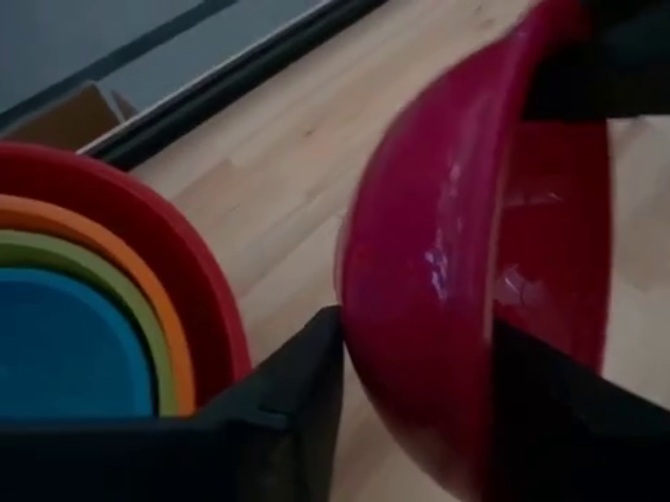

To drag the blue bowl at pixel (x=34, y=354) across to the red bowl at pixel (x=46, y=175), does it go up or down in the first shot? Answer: up
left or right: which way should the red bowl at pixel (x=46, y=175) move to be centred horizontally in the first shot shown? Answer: right
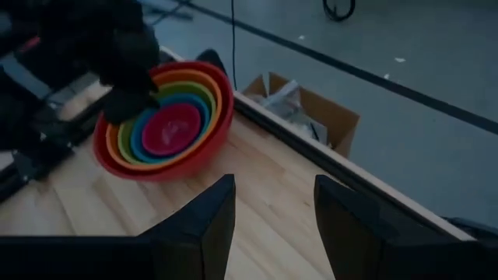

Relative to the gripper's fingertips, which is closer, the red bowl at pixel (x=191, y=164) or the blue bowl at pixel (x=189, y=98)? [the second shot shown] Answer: the red bowl
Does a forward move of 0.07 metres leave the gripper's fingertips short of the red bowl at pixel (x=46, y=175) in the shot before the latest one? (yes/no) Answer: yes
